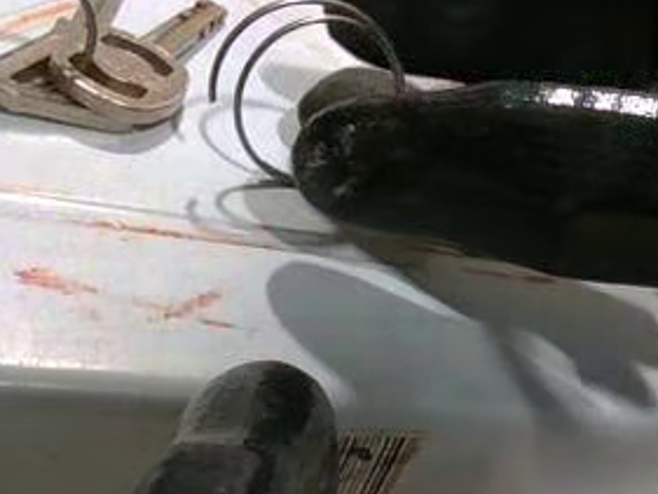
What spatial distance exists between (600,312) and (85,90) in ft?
0.293

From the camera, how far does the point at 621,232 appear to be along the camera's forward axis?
0.118 metres

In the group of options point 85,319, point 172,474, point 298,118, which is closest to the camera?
point 172,474

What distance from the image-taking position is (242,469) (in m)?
0.076

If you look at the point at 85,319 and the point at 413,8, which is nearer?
the point at 85,319

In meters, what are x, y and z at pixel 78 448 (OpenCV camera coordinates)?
(-0.030, 0.024, 0.117)

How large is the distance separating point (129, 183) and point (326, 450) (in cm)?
5.6

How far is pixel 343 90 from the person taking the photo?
0.156 meters

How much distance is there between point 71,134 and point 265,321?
42 millimetres

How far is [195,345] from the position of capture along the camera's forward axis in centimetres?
12.3

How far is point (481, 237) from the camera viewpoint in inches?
5.10

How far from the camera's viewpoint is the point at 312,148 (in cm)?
14.2

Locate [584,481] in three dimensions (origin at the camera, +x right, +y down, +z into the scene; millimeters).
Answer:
(40, 37, 145)

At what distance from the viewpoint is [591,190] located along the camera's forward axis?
11.5cm

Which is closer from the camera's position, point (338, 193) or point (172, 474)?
point (172, 474)

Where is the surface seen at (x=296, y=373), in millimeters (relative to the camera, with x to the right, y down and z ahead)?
(-4, 14, 109)

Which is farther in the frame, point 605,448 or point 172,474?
point 605,448

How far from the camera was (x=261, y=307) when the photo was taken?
5.18 inches

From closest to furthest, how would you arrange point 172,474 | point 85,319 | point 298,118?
point 172,474
point 85,319
point 298,118

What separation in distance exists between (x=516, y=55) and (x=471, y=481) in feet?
0.247

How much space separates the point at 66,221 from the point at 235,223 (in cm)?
2.4

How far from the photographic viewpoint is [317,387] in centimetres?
10.8
